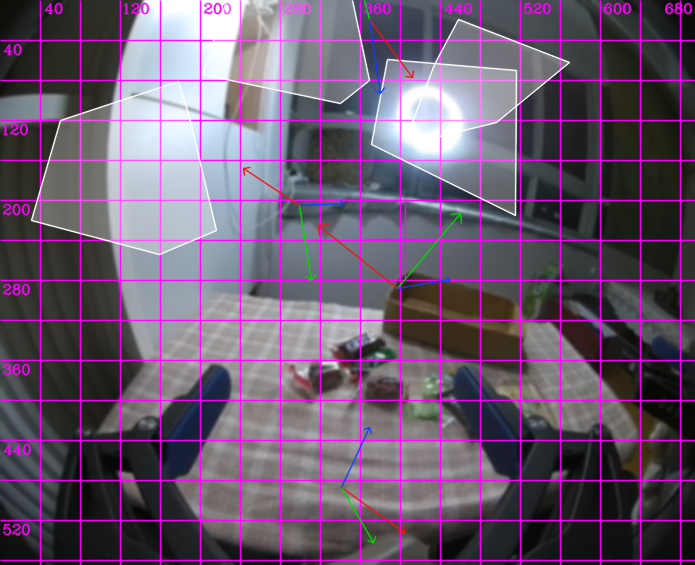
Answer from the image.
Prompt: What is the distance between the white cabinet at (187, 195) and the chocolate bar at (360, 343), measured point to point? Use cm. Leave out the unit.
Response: 40.5

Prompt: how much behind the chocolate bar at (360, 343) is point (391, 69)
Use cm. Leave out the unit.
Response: 81.7

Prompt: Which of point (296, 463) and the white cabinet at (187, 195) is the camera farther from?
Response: white cabinet at (187, 195)

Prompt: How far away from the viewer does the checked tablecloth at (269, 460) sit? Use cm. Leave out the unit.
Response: 22.4

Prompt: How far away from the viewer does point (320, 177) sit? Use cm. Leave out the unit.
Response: 141.6

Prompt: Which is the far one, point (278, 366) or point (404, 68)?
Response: point (404, 68)

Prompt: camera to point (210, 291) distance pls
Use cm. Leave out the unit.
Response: 56.3

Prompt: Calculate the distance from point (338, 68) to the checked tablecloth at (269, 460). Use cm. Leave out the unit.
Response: 183.2

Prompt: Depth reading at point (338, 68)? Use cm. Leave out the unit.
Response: 123.1

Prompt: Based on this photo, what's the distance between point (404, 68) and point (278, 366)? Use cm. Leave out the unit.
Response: 177.4

